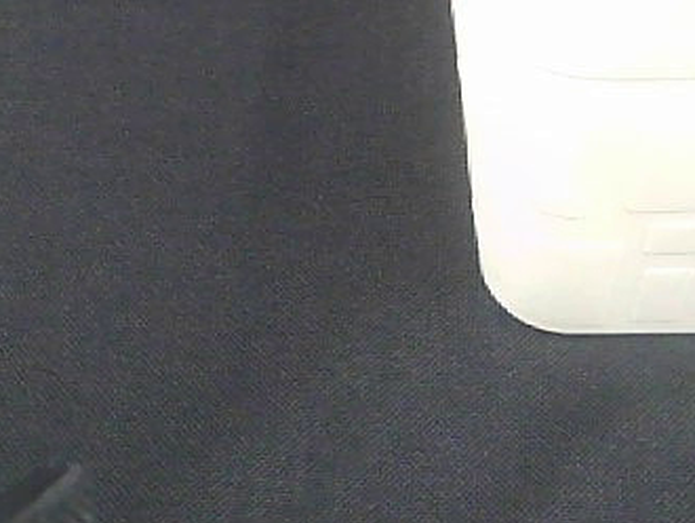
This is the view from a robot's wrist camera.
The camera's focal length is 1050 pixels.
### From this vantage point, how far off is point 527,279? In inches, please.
Around 13.7 inches.

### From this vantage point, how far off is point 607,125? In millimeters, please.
Around 266 millimeters.

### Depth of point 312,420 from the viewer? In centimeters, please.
Around 36.6 centimeters.

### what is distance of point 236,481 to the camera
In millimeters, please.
Around 355 millimeters.

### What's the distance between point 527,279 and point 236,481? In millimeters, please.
Around 118 millimeters.

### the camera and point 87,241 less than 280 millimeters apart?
No.

